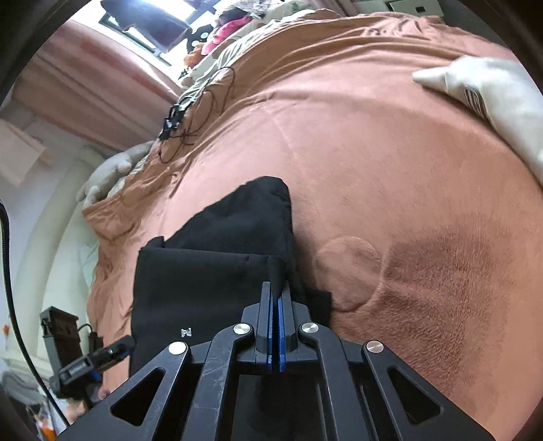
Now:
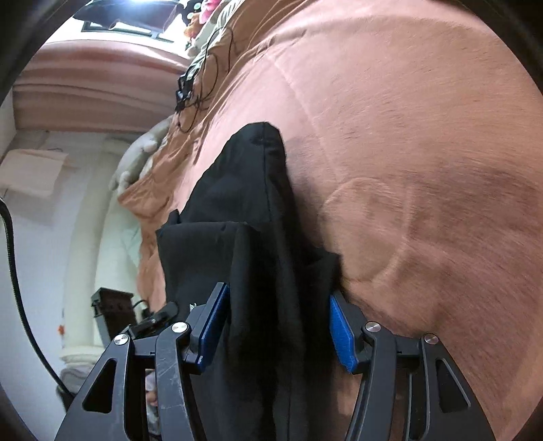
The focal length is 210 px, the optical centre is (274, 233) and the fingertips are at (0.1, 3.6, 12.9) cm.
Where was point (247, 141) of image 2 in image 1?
[266, 191]
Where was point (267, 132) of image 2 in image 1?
[283, 188]
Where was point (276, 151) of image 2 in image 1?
[289, 206]
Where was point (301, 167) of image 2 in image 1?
[296, 222]
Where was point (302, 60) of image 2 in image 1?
[302, 124]
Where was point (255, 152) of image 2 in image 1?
[273, 202]
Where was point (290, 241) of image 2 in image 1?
[300, 279]
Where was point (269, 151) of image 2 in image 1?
[286, 205]
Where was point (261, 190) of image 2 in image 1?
[277, 235]
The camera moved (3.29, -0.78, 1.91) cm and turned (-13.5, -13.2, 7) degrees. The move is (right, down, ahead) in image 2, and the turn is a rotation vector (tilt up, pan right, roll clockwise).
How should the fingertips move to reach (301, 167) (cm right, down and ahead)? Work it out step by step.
In image 1: (296, 222)
Lens distortion: small
With the camera's turn undone = (296, 222) rotated by (13.5, 13.2, -7) degrees = (344, 163)
Disparity in x = 344 - 301 = 43 px
Pixels from centre = 344 - 274 = 70 px
Depth = (focal length · move right - pixels from centre · move ahead) / disparity = (210 · 3.29 - 70 · 1.91) / 43 = (690.9 - 133.7) / 43 = 557.2 / 43 = 13.0 cm
Right of the camera = (x - centre x) · depth / focal length = (301 - 274) · 13.0 / 210 = 1.7 cm
Down from the camera = (y - centre y) · depth / focal length = (167 - 233) · 13.0 / 210 = -4.1 cm
Offset = (right, down, depth) - fingertips = (1.7, -4.1, 13.0) - (0.1, 3.6, 12.9) = (1.6, -7.7, 0.1) cm
Between the fingers? no
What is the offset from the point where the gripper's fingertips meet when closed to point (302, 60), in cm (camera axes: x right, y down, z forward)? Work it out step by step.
In image 1: (302, 124)
Lens distortion: too large to triangulate
Depth ≈ 15.8 cm
Right of the camera ≈ 2.8 cm
Down from the camera ≈ -17.6 cm
Offset = (right, down, depth) - fingertips = (2.8, -17.6, 15.8) - (0.1, 3.6, 12.9) = (2.7, -21.2, 2.9) cm
Between the fingers? no
